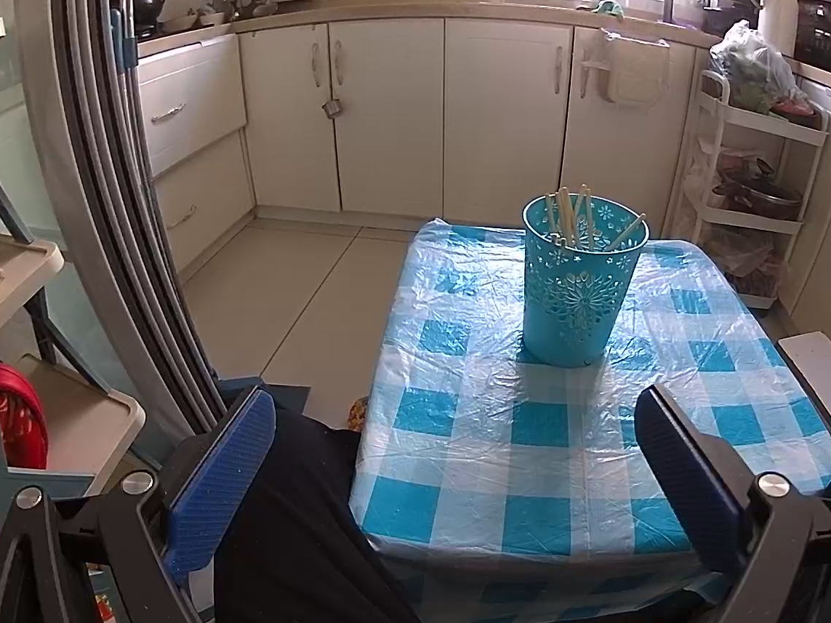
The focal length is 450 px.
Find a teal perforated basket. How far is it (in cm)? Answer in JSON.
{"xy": [573, 287], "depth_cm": 41.2}
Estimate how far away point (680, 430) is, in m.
0.09
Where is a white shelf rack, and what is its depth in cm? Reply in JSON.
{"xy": [711, 107], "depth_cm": 97.4}
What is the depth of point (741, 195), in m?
1.02
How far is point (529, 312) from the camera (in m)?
0.47
